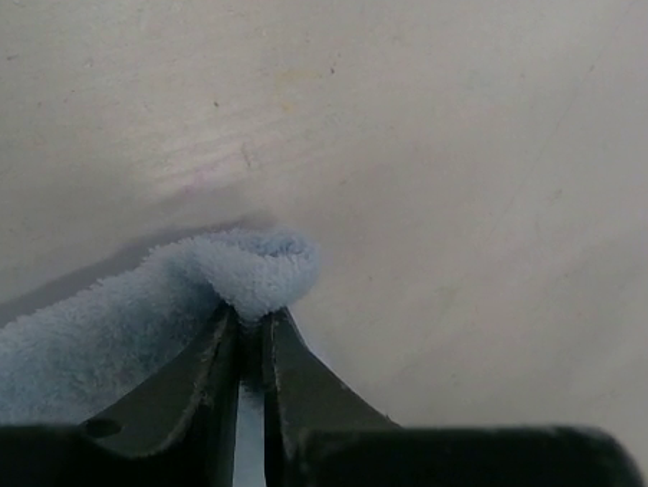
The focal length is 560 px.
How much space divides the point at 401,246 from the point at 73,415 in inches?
4.41

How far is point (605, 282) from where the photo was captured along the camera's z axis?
26.4cm

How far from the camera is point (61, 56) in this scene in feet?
0.391

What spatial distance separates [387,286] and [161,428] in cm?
13.1

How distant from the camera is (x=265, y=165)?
0.155 metres

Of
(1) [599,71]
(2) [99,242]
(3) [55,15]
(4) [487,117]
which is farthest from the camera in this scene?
(1) [599,71]

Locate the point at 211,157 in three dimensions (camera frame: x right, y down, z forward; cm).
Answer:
(-3.0, -2.3, 14.6)

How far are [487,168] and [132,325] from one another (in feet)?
0.427

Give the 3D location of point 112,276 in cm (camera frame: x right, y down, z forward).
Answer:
(-5.5, 0.9, 14.3)

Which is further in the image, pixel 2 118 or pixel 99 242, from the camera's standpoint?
pixel 99 242

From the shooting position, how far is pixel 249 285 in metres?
0.138

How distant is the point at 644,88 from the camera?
0.757ft

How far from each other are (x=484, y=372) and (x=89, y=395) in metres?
0.160

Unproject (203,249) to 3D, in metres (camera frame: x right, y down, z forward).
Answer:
(-0.031, 0.001, 0.144)

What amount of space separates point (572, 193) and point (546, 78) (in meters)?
0.053

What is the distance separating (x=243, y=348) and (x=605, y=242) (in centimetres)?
20.2

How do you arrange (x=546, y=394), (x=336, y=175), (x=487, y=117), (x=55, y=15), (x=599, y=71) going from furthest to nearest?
(x=546, y=394)
(x=599, y=71)
(x=487, y=117)
(x=336, y=175)
(x=55, y=15)

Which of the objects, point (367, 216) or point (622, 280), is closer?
point (367, 216)

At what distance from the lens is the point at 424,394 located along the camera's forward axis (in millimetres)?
225

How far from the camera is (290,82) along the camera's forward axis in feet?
0.493

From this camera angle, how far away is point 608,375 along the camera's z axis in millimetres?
295

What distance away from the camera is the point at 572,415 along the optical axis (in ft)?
0.950
